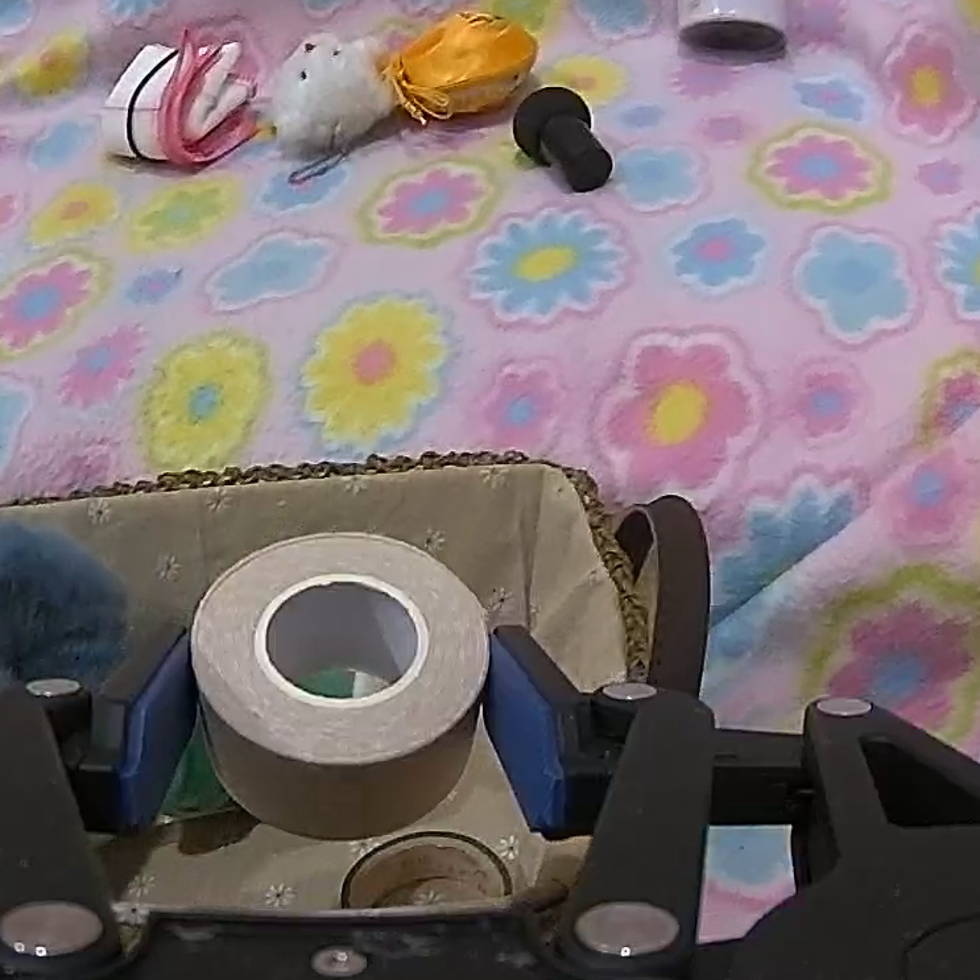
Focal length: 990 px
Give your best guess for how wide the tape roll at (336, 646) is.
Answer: About 3.8 centimeters across.
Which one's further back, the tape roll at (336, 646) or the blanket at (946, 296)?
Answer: The blanket is farther.
